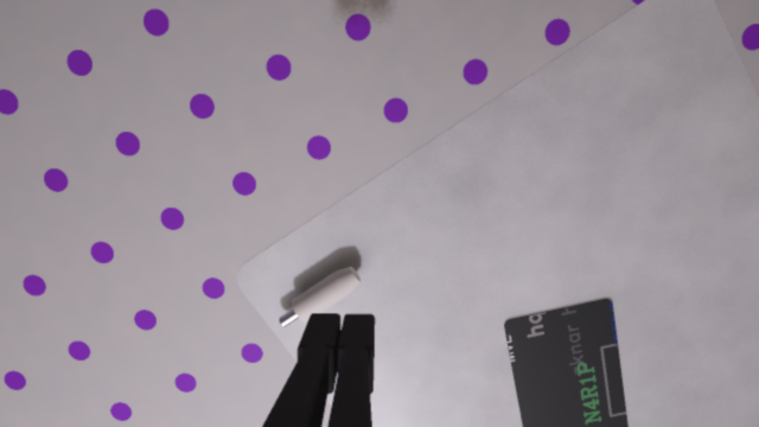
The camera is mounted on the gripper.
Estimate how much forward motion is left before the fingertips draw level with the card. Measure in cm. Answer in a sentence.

The approach-axis offset between the TCP and the card is 8.9cm.

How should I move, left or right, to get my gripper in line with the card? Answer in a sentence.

From the hand's current position, the card is to the right.

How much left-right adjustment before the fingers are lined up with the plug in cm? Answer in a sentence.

The arm's lateral step to align the jaws with the plug is 1.6cm to the left.

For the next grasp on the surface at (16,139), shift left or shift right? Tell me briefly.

Measured against the claw, the surface at (16,139) lies left.

